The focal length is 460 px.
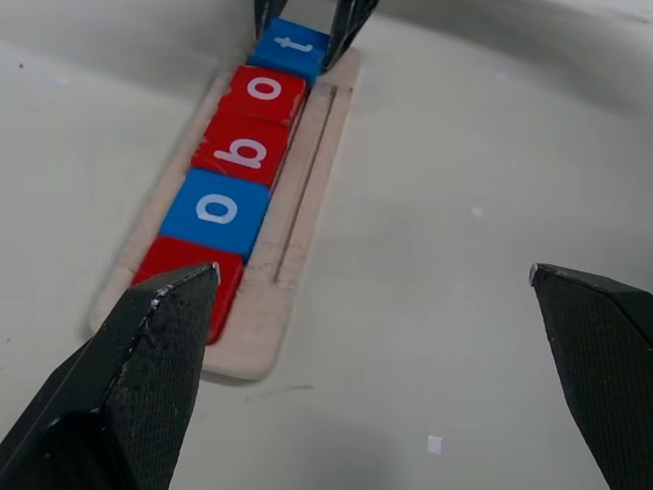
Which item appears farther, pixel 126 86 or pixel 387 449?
pixel 126 86

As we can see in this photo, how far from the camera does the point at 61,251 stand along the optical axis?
0.500 feet

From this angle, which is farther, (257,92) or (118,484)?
(257,92)

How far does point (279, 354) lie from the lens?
0.14 meters

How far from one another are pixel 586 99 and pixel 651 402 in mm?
217

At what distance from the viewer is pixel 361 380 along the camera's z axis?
0.471 ft

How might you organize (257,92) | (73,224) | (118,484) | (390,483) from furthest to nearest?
(257,92)
(73,224)
(390,483)
(118,484)

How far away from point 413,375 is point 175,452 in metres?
0.09

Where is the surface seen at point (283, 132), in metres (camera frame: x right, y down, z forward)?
(-0.017, -0.046, 0.185)

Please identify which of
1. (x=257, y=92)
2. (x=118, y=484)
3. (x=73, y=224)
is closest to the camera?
(x=118, y=484)

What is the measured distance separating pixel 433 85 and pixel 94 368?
20.5 centimetres

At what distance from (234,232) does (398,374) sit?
7.2cm

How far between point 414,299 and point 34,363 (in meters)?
0.12

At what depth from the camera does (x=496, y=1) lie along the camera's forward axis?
0.891ft

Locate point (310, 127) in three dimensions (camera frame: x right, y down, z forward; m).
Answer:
(-0.007, -0.050, 0.195)

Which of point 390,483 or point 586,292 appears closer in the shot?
point 586,292

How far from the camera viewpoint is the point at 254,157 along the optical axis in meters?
0.18

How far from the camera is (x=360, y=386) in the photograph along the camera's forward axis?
0.14 metres

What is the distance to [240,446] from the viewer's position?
0.13 metres

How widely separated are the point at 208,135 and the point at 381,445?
12.7 centimetres

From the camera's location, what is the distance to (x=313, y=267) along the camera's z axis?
0.16m

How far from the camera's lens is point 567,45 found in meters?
0.26

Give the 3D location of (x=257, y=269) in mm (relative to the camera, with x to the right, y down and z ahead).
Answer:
(-23, 8, 156)
